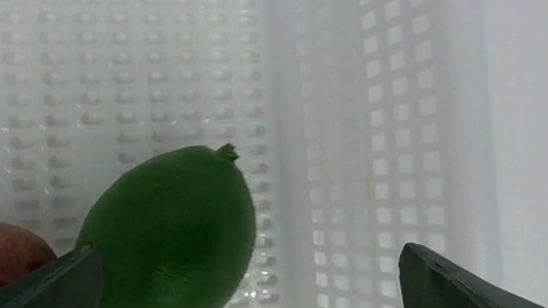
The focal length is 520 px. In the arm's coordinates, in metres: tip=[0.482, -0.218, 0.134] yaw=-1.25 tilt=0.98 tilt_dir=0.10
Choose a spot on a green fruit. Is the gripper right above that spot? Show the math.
Green fruit: pixel (169, 246)
Where the gripper would land: (216, 254)
Error right in the picture ≈ -0.017 m
Error up in the picture ≈ 0.003 m
Picture right, in the arm's axes = (cos(yaw), sin(yaw)) = (cos(-1.25), sin(-1.25)) = (0.315, -0.949)
Picture up, in the arm's axes = (-sin(yaw), cos(yaw)) = (0.949, 0.315)
Move = error right × picture right + error up × picture up = -0.017 × (0.315, -0.949) + 0.003 × (0.949, 0.315) = (-0.003, 0.017) m
Goal = tip + move = (0.482, -0.218) + (-0.003, 0.017) = (0.479, -0.201) m
Length of the move = √((-0.003)² + 0.017²) = 0.017 m
Lined up (within 0.02 m)? 0.017 < 0.02, so yes
